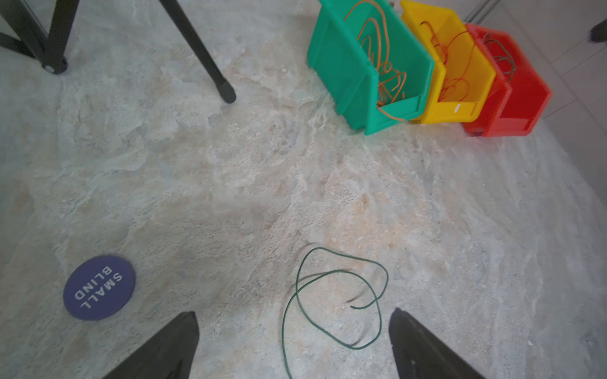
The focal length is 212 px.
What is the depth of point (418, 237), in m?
0.28
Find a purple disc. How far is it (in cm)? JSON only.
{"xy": [98, 287], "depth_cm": 17.3}
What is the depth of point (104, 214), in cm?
19.4
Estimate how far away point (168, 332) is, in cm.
7.8
